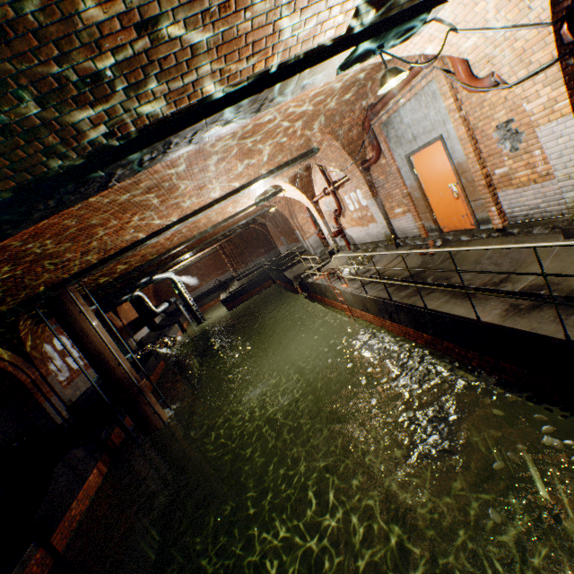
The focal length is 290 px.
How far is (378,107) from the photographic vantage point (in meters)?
6.96

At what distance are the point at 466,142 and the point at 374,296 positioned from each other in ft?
13.1

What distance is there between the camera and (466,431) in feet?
23.9

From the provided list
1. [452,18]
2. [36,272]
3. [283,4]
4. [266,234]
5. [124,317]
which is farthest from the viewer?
[266,234]

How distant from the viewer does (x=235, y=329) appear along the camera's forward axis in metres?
34.1

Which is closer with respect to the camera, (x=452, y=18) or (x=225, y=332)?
(x=452, y=18)

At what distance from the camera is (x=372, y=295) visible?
8023 mm

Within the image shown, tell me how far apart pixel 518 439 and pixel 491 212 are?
14.6 ft

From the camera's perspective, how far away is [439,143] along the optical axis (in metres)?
6.16

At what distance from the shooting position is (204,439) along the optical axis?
1528cm

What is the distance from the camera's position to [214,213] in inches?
460

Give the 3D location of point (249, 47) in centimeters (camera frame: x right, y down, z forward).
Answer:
(-37, -239, 287)

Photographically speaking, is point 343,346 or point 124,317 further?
point 124,317

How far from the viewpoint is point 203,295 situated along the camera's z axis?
3678cm

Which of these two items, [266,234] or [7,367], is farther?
[266,234]

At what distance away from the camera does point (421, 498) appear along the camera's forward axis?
756 cm

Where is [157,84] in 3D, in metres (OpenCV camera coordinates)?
(-1.21, -1.88, 2.67)

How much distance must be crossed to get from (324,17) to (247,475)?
46.1ft

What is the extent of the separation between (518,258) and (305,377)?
1309 cm

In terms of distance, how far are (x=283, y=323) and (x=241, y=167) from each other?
20168 mm

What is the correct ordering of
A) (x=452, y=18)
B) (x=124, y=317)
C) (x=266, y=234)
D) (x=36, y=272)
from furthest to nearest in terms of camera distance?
(x=266, y=234) > (x=124, y=317) > (x=36, y=272) > (x=452, y=18)

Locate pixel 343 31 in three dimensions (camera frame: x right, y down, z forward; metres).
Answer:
(0.67, -2.99, 3.37)

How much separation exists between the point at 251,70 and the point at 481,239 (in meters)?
5.92
